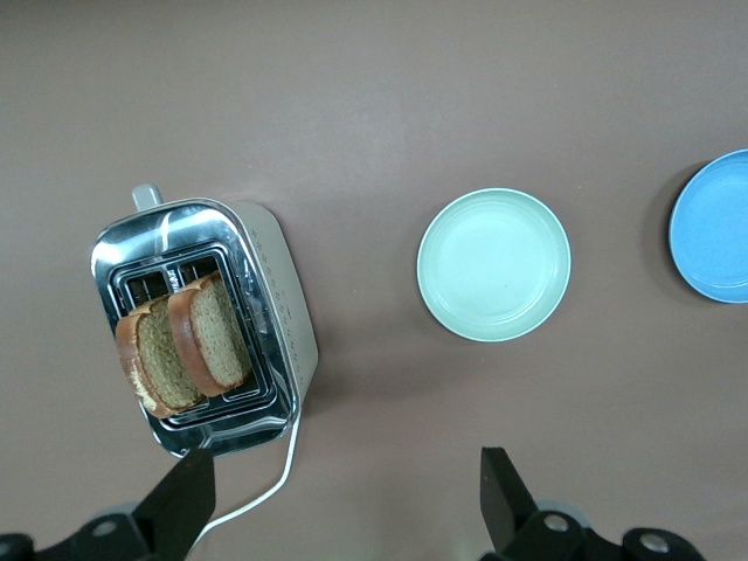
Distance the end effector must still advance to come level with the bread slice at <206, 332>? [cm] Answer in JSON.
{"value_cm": 23.6}
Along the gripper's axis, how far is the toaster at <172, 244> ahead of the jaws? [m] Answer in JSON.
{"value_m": 0.253}
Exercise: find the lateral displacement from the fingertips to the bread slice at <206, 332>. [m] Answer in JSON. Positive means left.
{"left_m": 0.142}
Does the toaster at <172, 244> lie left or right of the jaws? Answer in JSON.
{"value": "left"}
